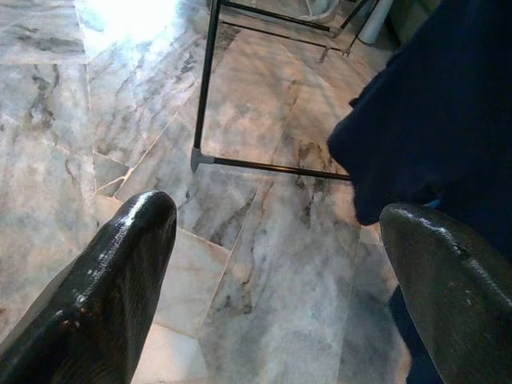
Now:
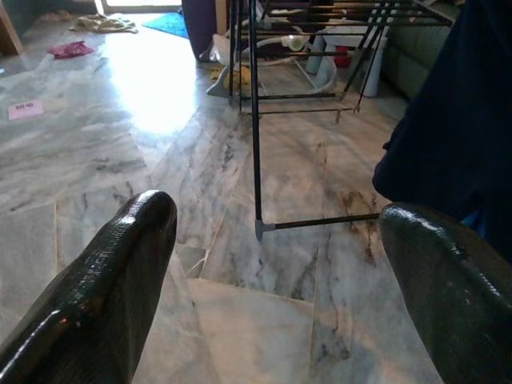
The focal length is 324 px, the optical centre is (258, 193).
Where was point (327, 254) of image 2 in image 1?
[263, 203]
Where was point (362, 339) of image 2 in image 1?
[269, 298]
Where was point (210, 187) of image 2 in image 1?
[154, 97]
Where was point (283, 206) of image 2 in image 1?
[232, 139]
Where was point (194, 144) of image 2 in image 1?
[150, 41]
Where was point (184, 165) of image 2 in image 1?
[131, 63]
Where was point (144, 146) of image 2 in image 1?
[88, 26]
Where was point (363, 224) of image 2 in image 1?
[311, 180]
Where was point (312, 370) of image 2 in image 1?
[208, 319]
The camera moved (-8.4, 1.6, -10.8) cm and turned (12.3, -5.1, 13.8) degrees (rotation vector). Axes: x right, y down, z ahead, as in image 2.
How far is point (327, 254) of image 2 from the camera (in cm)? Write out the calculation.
Match in image 1: (263, 203)
Lens distortion: small
Corrected for the turn = (263, 203) rotated by (-12.3, 5.1, -13.8) degrees = (303, 269)
Shift in x = 303 − 327 = -24 px
Pixels from centre = 303 − 258 = 45 px
Depth = (focal length × move right − pixels from centre × move ahead) ÷ shift = (324 × (-8.4) − 45 × (-10.8)) ÷ (-24) = (-2721.6 − (-486)) ÷ (-24) = -2235.6 ÷ (-24) = 93.1 cm
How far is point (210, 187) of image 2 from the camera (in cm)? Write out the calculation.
Match in image 1: (154, 97)
Lens distortion: small
Corrected for the turn = (154, 97) rotated by (-12.3, 5.1, -13.8) degrees = (177, 192)
Shift in x = 177 − 210 = -33 px
Pixels from centre = 177 − 258 = -81 px
Depth = (focal length × move right − pixels from centre × move ahead) ÷ shift = (324 × (-8.4) − (-81) × (-10.8)) ÷ (-33) = (-2721.6 − 874.8) ÷ (-33) = -3596.4 ÷ (-33) = 109.0 cm
